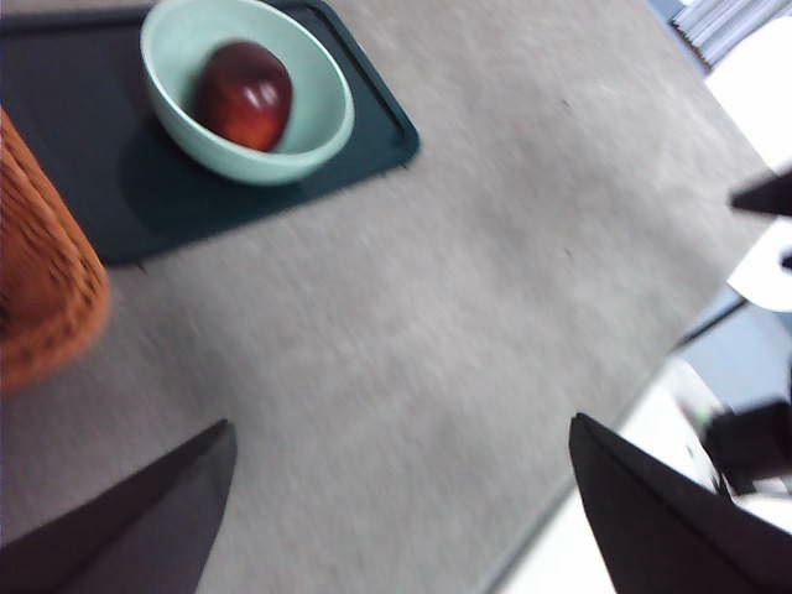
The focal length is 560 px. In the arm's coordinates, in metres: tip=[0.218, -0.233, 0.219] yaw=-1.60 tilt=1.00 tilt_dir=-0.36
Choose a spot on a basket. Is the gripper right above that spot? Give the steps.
Basket: at (53, 279)
Going straight down, the gripper lands at: (226, 557)
Error right in the image ≈ -0.098 m
Error up in the image ≈ 0.092 m
Image right, in the arm's axes = (cos(yaw), sin(yaw)) = (cos(-1.60), sin(-1.60)) = (-0.029, -1.000)
Image up, in the arm's axes = (-sin(yaw), cos(yaw)) = (1.000, -0.029)
Move = error right × image right + error up × image up = -0.098 × (-0.029, -1.000) + 0.092 × (1.000, -0.029) = (0.095, 0.095) m
Target = tip + move = (0.218, -0.233) + (0.095, 0.095) = (0.313, -0.138) m
Distance to move = √(0.095² + 0.095²) = 0.134 m
Lined up (within 0.02 m)? 0.134 ≥ 0.02, so no
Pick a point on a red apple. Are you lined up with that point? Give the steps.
Red apple: at (243, 92)
Going straight down, the gripper lands at: (226, 557)
Error right in the image ≈ -0.043 m (measured in the arm's xy plane; from this camera angle, the point appears right of the landing spot)
Error up in the image ≈ 0.231 m
Image right, in the arm's axes = (cos(yaw), sin(yaw)) = (cos(-1.60), sin(-1.60)) = (-0.029, -1.000)
Image up, in the arm's axes = (-sin(yaw), cos(yaw)) = (1.000, -0.029)
Move = error right × image right + error up × image up = -0.043 × (-0.029, -1.000) + 0.231 × (1.000, -0.029) = (0.232, 0.036) m
Target = tip + move = (0.218, -0.233) + (0.232, 0.036) = (0.450, -0.197) m
Distance to move = √(0.232² + 0.036²) = 0.235 m
Lined up (within 0.02 m)? 0.235 ≥ 0.02, so no
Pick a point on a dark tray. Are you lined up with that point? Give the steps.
Dark tray: at (141, 201)
Going straight down, the gripper lands at: (226, 557)
Error right in the image ≈ -0.080 m
Error up in the image ≈ 0.179 m
Image right, in the arm's axes = (cos(yaw), sin(yaw)) = (cos(-1.60), sin(-1.60)) = (-0.029, -1.000)
Image up, in the arm's axes = (-sin(yaw), cos(yaw)) = (1.000, -0.029)
Move = error right × image right + error up × image up = -0.080 × (-0.029, -1.000) + 0.179 × (1.000, -0.029) = (0.181, 0.075) m
Target = tip + move = (0.218, -0.233) + (0.181, 0.075) = (0.399, -0.158) m
Distance to move = √(0.181² + 0.075²) = 0.196 m
Lined up (within 0.02 m)? 0.196 ≥ 0.02, so no
